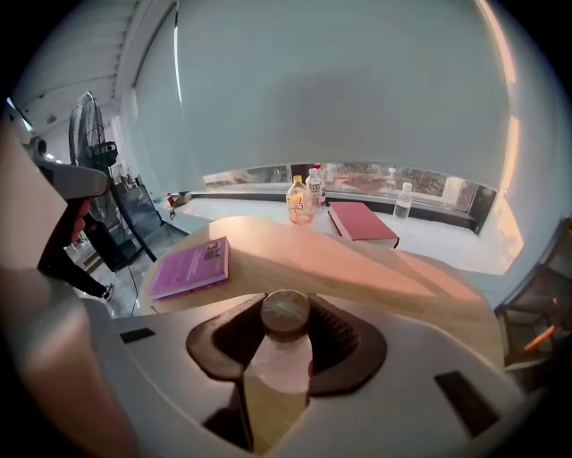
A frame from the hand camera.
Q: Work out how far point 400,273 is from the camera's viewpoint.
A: around 9.4 in
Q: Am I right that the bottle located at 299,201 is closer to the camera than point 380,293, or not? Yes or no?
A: no
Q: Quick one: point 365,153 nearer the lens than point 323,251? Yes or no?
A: no
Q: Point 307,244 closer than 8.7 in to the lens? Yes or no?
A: no
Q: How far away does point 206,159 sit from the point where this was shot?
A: around 32.1 in
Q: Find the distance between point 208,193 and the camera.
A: around 47.2 in
